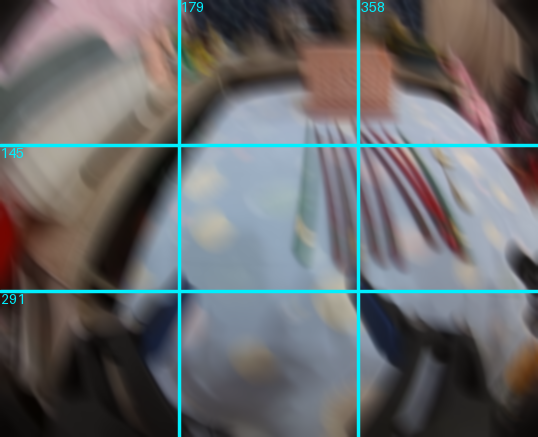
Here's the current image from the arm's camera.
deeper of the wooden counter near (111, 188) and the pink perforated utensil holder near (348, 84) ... the pink perforated utensil holder
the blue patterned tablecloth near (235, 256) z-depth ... 20.8cm
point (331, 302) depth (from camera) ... 16.4cm
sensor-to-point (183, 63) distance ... 65.5cm
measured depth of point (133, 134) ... 34.0cm
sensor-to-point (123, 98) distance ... 27.5cm
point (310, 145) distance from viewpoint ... 30.2cm
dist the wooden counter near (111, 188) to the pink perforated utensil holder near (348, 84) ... 42.3cm
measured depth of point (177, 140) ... 56.0cm
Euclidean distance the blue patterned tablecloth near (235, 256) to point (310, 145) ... 20.3cm
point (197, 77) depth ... 56.8cm
